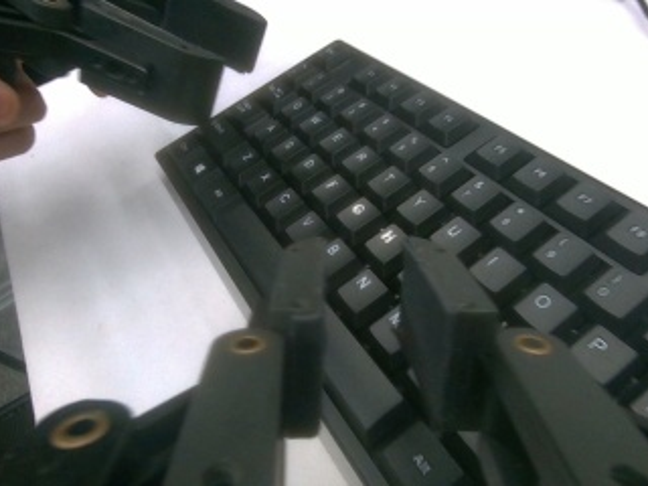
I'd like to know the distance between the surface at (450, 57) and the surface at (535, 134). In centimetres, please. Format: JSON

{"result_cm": 8.1}

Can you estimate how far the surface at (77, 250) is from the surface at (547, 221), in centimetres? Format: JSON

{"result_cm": 22.0}

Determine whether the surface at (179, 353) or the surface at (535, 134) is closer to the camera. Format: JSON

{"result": "surface at (179, 353)"}

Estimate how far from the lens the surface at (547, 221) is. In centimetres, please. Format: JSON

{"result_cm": 15.1}

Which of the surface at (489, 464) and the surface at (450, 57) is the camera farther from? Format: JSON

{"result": "surface at (450, 57)"}

